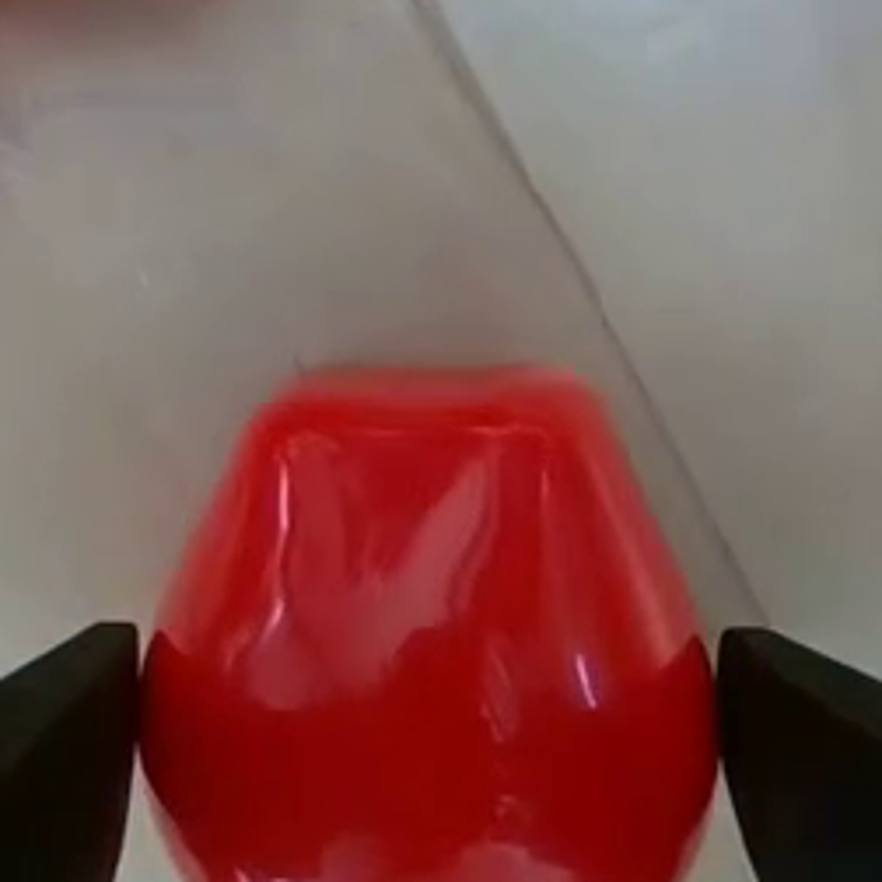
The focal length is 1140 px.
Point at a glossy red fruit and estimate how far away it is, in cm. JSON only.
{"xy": [428, 684], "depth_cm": 9.2}
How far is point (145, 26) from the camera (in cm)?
10.4
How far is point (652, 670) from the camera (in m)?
0.095
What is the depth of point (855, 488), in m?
0.111
